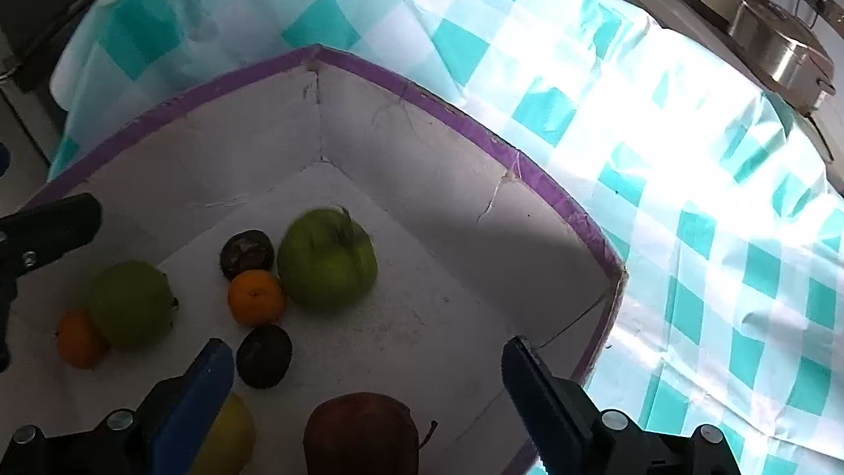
Rejecting the object shown higher in the frame, which of the large dark brown fruit seen at <361, 437> or the large green fruit seen at <327, 260> would be chosen? the large dark brown fruit
If this photo were flipped upside down, would the large dark brown fruit seen at <361, 437> appear above the large green fruit seen at <327, 260>? yes
